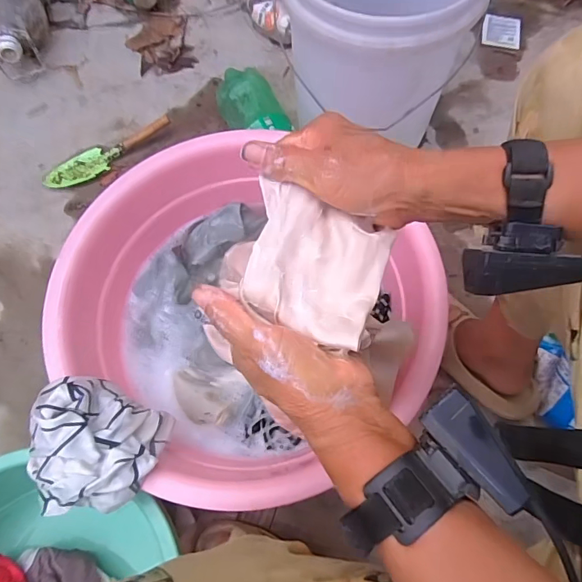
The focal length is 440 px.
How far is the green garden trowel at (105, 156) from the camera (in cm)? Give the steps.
Edge pixels: (44, 186), (170, 122)
Real size ~ 27.6 cm
Size in pixels = sqrt((170 - 44)**2 + (186 - 122)**2) = 141 px
Depth = focal length * real size / size in pixels = 440 * 27.6 / 141 = 86.1 cm
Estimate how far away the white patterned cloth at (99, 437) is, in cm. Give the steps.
Edge pixels: (29, 431), (171, 431)
Real size ~ 14.9 cm
Size in pixels = 171 - 29 = 142 px
Depth = focal length * real size / size in pixels = 440 * 14.9 / 142 = 46.2 cm
